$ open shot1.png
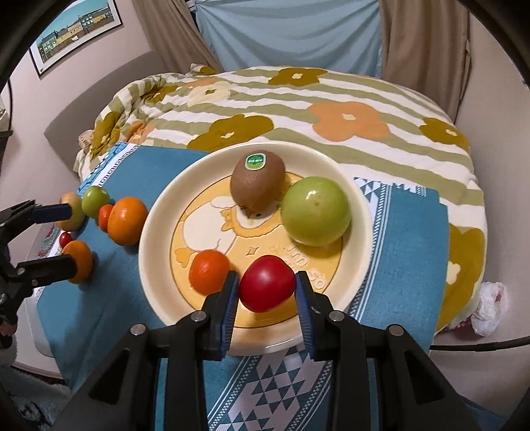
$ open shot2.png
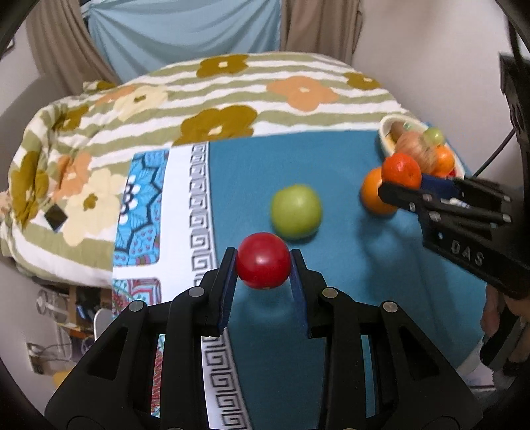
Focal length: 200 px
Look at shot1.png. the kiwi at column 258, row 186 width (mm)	58
